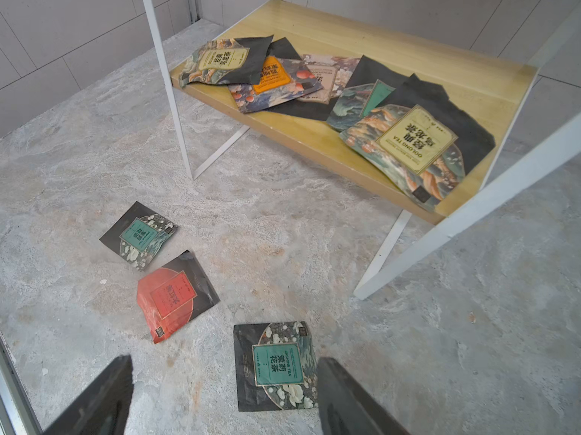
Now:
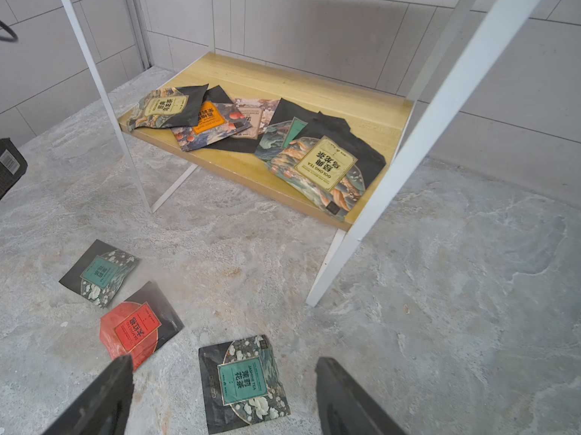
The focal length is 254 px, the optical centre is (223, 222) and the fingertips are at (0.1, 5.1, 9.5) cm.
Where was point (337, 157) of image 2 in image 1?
[432, 132]
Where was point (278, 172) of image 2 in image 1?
[355, 145]
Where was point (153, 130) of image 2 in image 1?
[208, 87]
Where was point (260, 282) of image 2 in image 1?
[303, 265]
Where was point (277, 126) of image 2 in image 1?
[355, 90]
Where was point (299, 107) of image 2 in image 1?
[385, 68]
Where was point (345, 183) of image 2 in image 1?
[440, 165]
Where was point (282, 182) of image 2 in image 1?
[358, 157]
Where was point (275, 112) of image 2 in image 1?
[353, 72]
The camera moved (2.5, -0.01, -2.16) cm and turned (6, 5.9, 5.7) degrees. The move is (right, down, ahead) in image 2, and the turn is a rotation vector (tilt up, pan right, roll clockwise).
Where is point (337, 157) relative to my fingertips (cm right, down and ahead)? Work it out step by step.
In image 1: (432, 132)
Lens distortion: small
Without the rotation = (432, 132) rotated by (-6, -5.9, -5.7) degrees = (378, 149)
Parallax in x = 378 - 337 = 41 px
Pixels from centre = 378 - 223 = 155 px
Depth = (focal length · move right - pixels from centre · move ahead) / parallax = (254 · 2.5 - 155 · (-2.16)) / 41 = (635 - (-334.8)) / 41 = 969.8 / 41 = 23.7 cm
Right of the camera ≈ 10.7 cm
Down from the camera ≈ -5.7 cm
From the fingertips = (right, down, depth) - fingertips = (10.7, -5.7, 23.7) - (0.1, 5.1, 9.5) = (10.6, -10.8, 14.2) cm
Between the fingers? no
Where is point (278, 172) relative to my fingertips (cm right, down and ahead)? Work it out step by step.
In image 1: (355, 145)
Lens distortion: small
Without the rotation = (355, 145) rotated by (-6, -5.9, -5.7) degrees = (314, 165)
Parallax in x = 314 - 278 = 36 px
Pixels from centre = 314 - 223 = 91 px
Depth = (focal length · move right - pixels from centre · move ahead) / parallax = (254 · 2.5 - 91 · (-2.16)) / 36 = (635 - (-196.56)) / 36 = 831.56 / 36 = 23.1 cm
Right of the camera ≈ 5.0 cm
Down from the camera ≈ -4.3 cm
From the fingertips = (right, down, depth) - fingertips = (5.0, -4.3, 23.1) - (0.1, 5.1, 9.5) = (4.9, -9.4, 13.6) cm
Between the fingers? no
